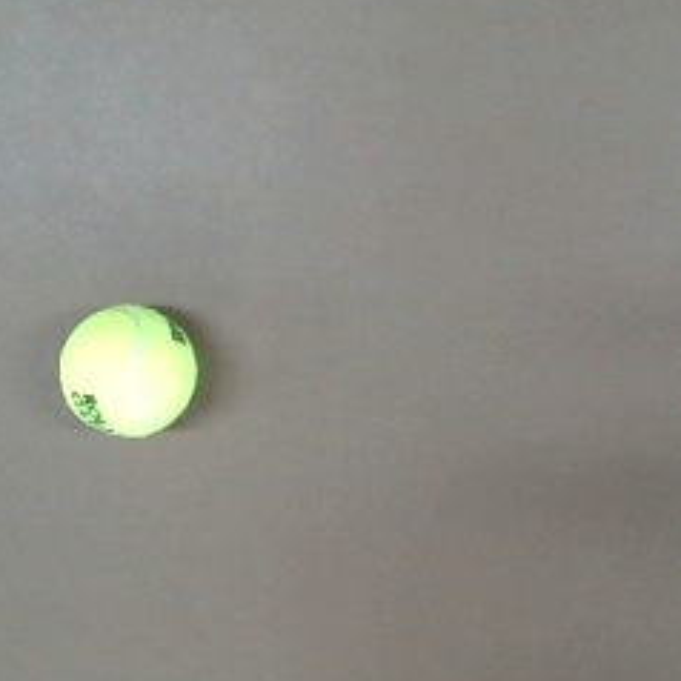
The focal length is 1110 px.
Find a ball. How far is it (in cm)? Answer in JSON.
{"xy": [124, 364], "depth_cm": 54.8}
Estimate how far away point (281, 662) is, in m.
0.631
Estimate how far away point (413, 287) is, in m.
0.597
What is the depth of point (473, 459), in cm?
61.2
